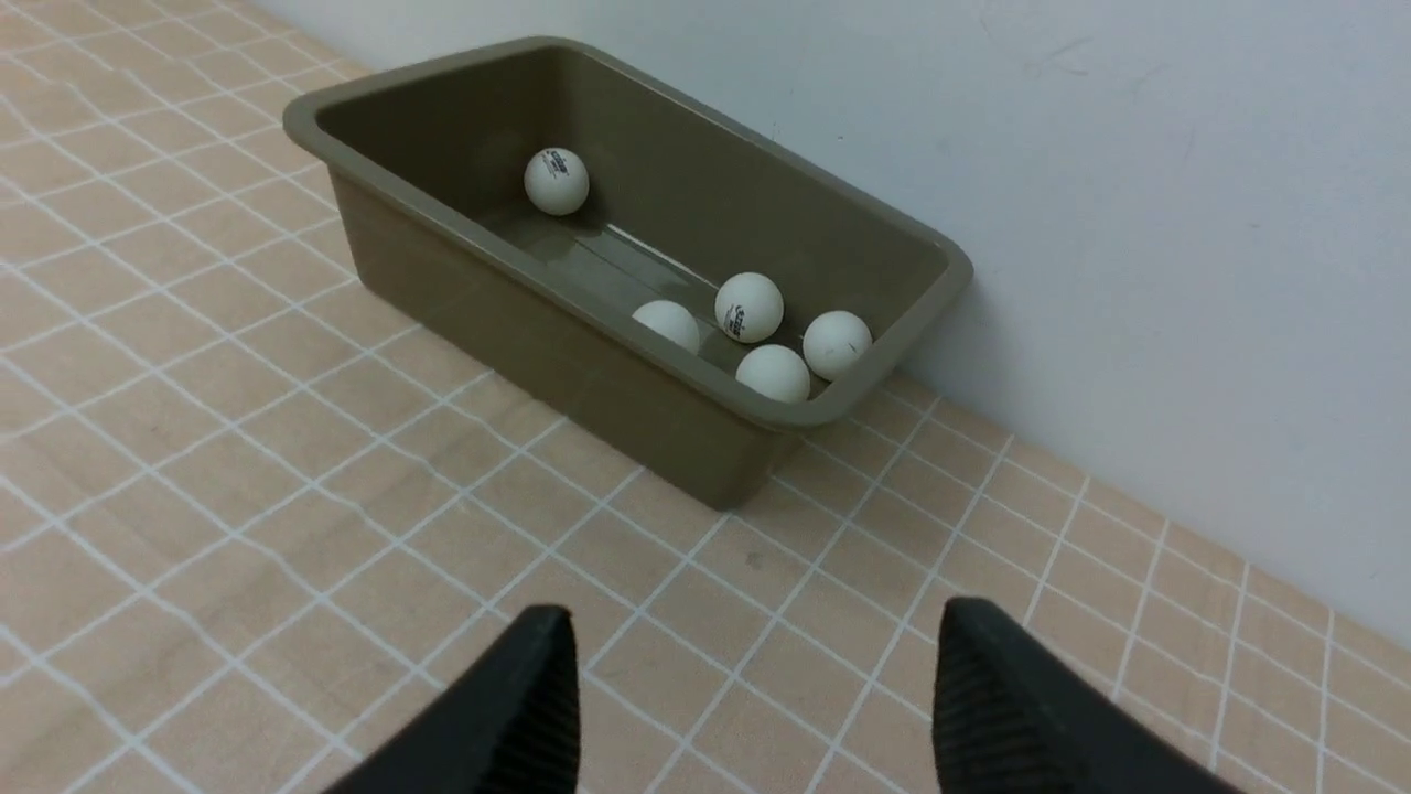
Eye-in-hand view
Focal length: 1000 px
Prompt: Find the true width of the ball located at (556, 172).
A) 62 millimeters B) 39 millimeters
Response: B

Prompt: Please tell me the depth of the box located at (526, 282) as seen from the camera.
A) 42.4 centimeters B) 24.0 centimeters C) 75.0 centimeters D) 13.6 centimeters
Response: A

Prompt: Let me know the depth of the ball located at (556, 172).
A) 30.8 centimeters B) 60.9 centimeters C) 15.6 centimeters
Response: B

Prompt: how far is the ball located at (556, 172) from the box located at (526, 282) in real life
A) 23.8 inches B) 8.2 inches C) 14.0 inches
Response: B

